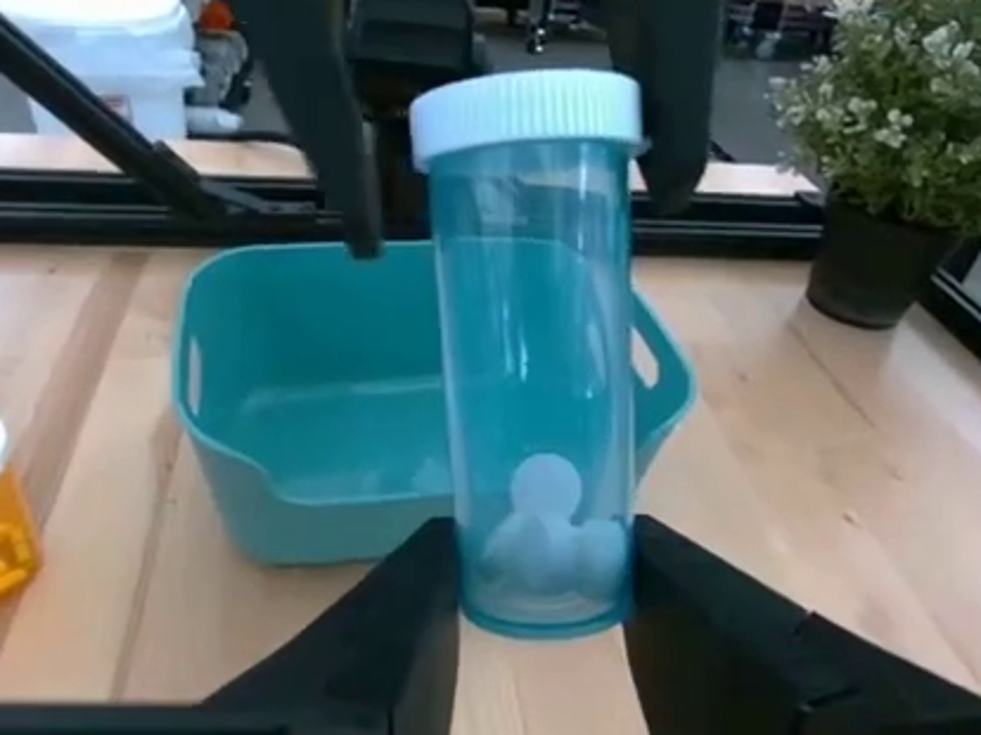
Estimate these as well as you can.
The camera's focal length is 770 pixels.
Operator: The pale blue medicine bottle width (centimetres)?
Robot: 2.3
Operator: What's the camera depth reading for the pale blue medicine bottle (centimetres)?
Robot: 9.2
Operator: how long is the pale blue medicine bottle actually, not in the image
Use centimetres.
Robot: 6.7
